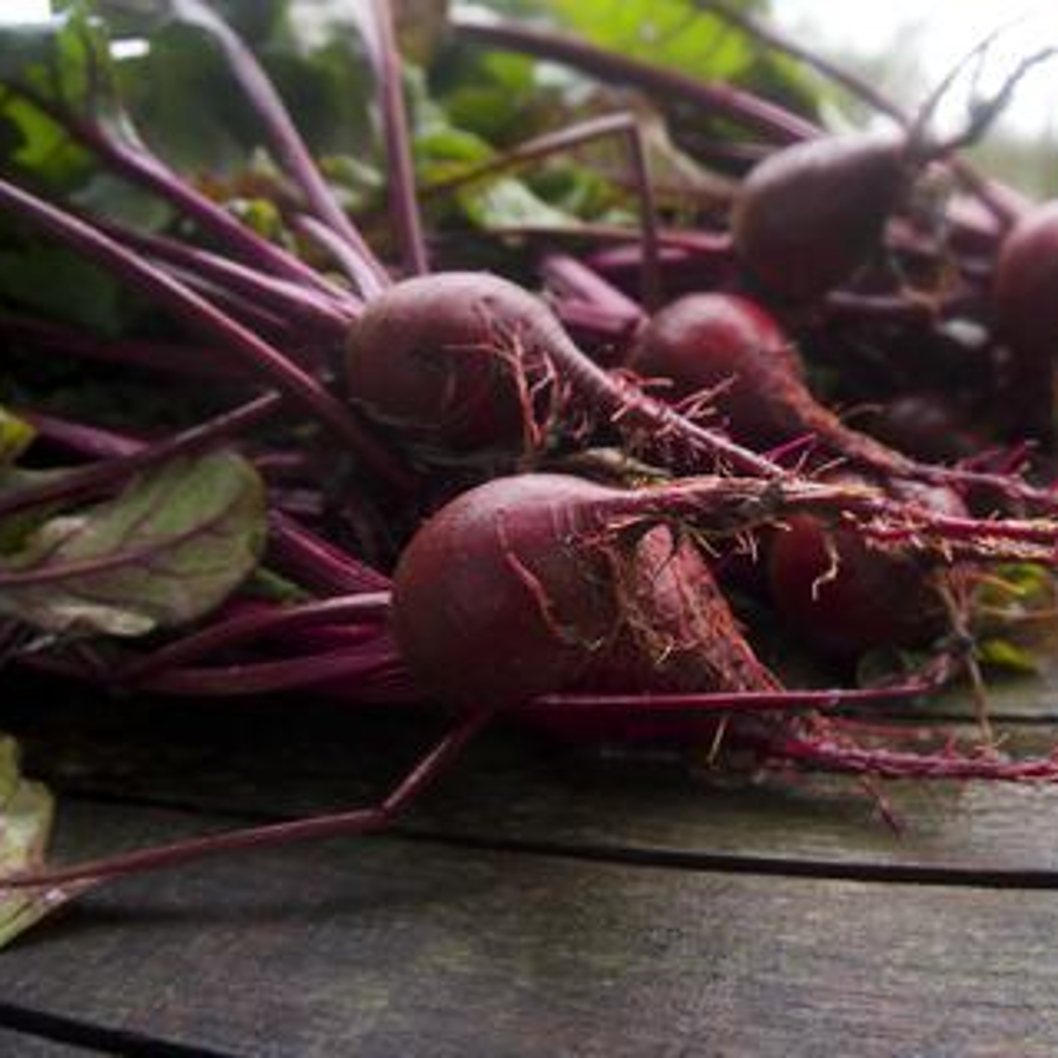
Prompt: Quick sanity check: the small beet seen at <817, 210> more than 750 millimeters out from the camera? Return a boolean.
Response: False

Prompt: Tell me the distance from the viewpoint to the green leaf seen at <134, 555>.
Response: 375 millimeters.

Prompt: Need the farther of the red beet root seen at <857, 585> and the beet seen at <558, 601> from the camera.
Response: The red beet root.

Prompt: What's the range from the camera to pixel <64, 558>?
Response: 374 millimeters.

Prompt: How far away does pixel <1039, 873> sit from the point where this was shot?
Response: 350 millimeters.

